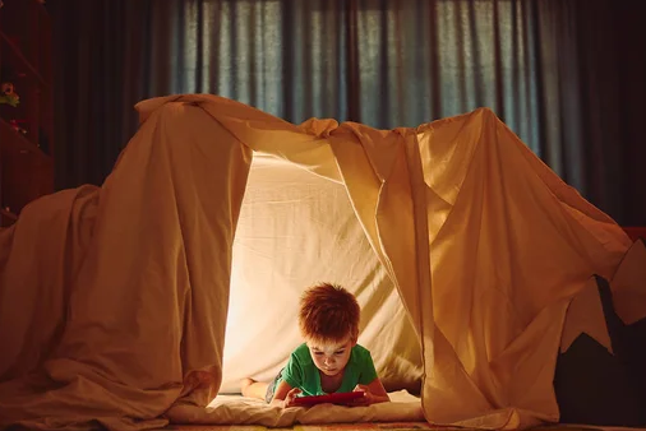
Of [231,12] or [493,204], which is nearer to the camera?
[493,204]

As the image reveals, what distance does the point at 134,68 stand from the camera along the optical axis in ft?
14.3

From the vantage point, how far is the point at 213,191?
2.15 m

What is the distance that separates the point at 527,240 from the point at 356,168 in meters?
0.49

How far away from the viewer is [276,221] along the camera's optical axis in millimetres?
2884

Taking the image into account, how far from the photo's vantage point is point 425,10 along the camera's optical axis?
4490mm

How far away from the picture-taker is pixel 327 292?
2.35 metres

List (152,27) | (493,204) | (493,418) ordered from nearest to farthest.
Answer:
(493,418)
(493,204)
(152,27)

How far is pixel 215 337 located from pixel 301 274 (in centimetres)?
83

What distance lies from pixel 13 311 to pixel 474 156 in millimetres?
1268

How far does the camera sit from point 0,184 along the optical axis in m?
3.59

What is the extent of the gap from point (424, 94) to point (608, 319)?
2.71 m

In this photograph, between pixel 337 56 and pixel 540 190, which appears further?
pixel 337 56

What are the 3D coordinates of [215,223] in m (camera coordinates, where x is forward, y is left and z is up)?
(2.13, 0.28, -0.02)

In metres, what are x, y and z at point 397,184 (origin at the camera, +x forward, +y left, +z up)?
(2.15, -0.19, 0.08)

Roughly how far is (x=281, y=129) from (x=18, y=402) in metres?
0.95

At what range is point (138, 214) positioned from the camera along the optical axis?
6.85 feet

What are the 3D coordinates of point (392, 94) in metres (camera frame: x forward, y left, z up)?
(4.44, -0.37, 0.65)

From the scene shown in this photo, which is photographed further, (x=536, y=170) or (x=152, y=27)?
(x=152, y=27)

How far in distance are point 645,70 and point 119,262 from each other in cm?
348

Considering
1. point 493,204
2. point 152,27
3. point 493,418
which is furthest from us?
point 152,27

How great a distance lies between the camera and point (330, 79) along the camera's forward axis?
4.41m

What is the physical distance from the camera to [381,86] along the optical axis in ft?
14.5
